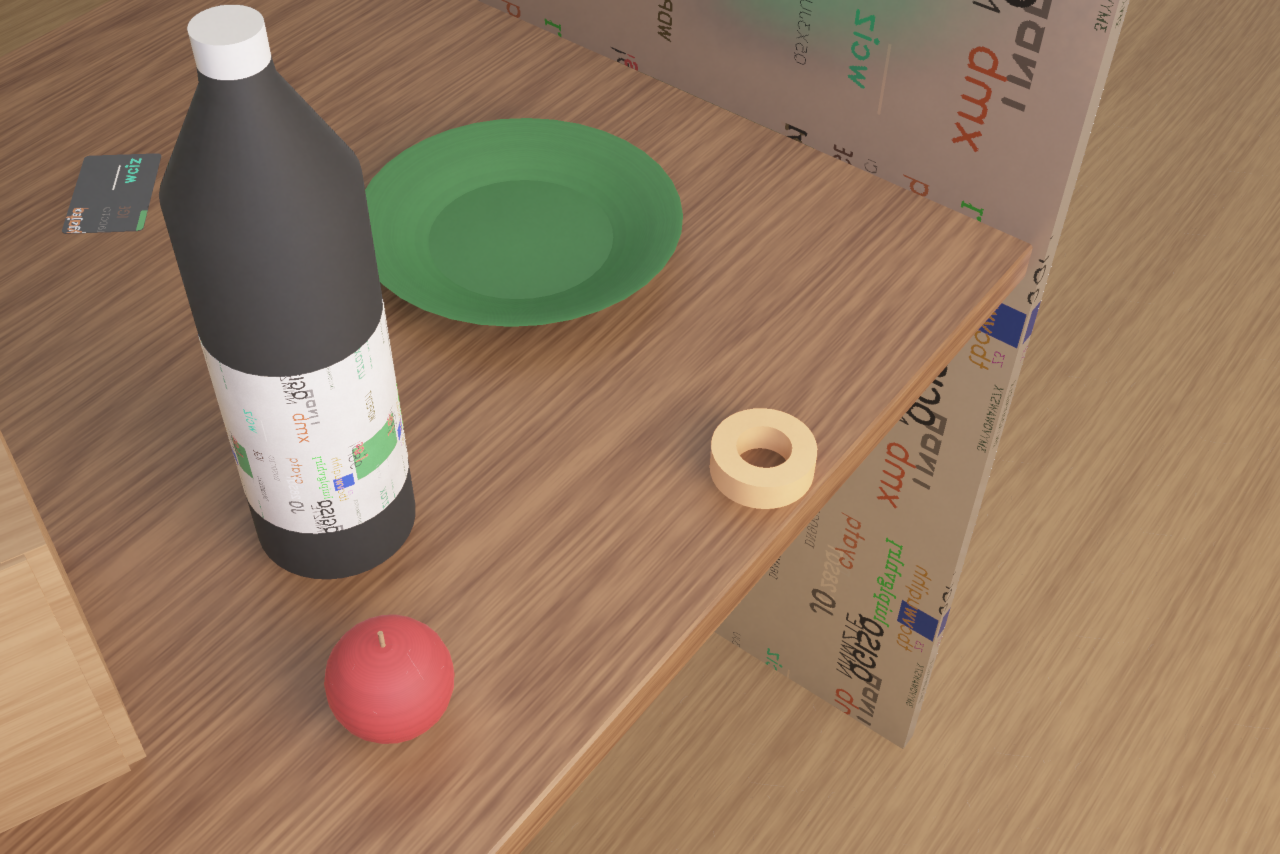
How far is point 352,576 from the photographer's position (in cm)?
77.3

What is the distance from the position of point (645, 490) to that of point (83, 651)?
318 mm

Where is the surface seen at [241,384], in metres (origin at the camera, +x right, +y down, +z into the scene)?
(-0.186, -0.020, 0.666)

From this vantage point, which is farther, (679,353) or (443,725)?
(679,353)

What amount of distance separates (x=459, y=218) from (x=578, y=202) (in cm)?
8.3

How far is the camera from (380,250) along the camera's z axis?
0.929 meters

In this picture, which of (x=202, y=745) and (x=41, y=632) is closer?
(x=41, y=632)

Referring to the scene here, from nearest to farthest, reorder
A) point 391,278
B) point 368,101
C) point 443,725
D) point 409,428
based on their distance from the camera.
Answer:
point 443,725, point 409,428, point 391,278, point 368,101

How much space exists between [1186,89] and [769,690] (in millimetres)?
1320

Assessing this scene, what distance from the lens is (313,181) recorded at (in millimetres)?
605

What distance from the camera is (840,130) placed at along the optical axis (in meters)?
1.014

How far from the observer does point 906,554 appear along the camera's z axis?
1.254m

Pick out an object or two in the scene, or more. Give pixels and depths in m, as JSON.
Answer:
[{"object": "plate", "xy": [521, 221], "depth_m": 0.972}, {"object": "bottle", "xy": [288, 307], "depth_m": 0.628}]

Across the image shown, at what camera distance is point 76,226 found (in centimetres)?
96.8

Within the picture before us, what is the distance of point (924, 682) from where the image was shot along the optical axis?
136.5 cm

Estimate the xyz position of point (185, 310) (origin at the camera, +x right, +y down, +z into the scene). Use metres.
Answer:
(-0.290, -0.074, 0.914)

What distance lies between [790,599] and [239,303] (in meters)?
0.878

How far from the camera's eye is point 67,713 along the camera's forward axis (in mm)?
641
